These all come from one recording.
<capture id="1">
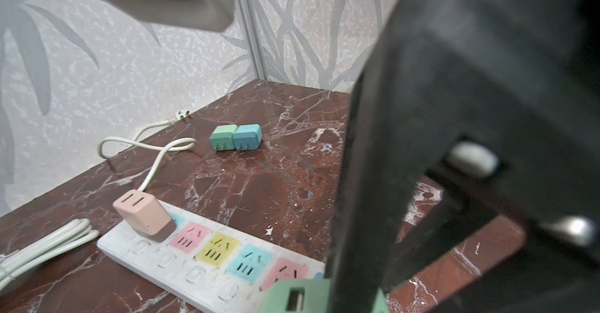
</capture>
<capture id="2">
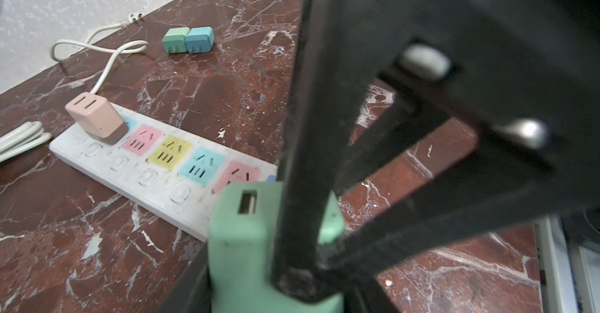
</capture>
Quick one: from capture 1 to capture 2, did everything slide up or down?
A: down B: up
B
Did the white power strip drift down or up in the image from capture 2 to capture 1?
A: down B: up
A
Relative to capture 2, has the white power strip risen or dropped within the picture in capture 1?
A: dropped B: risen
A
